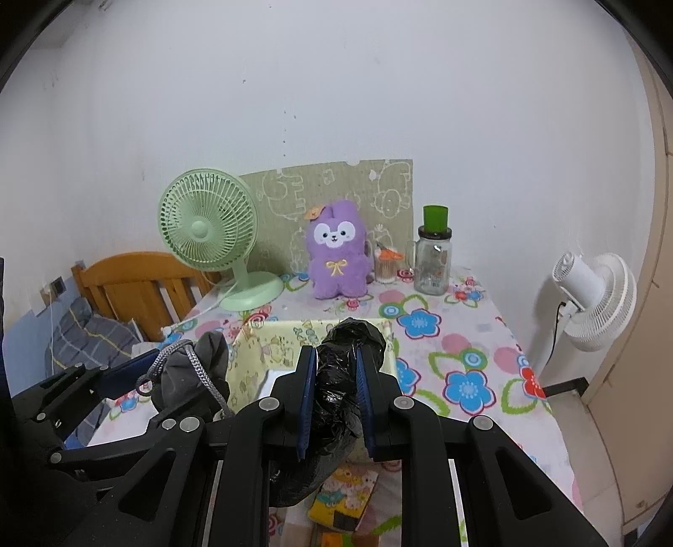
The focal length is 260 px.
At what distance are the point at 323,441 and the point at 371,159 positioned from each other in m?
0.581

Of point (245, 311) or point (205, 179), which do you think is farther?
point (245, 311)

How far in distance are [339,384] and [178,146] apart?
763mm

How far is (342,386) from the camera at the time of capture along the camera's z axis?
11.0cm

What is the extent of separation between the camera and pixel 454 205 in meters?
0.565

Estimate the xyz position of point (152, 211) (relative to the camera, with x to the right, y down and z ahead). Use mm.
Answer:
(-579, -246, 648)

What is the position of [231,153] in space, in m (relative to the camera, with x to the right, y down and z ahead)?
(-0.261, -0.343, 0.559)

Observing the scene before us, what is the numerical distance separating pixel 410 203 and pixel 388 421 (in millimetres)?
588

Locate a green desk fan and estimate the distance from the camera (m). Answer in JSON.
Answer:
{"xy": [210, 232], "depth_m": 0.429}

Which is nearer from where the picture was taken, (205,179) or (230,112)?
(205,179)

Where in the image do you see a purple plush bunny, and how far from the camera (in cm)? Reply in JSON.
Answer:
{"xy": [337, 253], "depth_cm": 53.9}

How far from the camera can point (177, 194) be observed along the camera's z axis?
0.399m

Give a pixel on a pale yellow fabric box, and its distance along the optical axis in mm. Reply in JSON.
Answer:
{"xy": [253, 358], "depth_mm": 335}

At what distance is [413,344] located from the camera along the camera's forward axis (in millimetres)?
409

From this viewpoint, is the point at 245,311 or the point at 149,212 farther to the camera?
the point at 149,212

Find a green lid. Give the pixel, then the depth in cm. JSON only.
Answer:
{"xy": [435, 219], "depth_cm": 46.6}

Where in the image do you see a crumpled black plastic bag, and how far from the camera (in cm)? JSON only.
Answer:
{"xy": [341, 370], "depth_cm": 11.4}

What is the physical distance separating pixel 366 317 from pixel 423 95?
1.695 ft

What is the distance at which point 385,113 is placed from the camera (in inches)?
18.97

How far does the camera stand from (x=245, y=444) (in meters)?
0.058

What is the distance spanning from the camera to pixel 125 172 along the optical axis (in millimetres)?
586

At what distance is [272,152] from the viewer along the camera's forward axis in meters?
0.554

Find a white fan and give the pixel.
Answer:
(597,295)
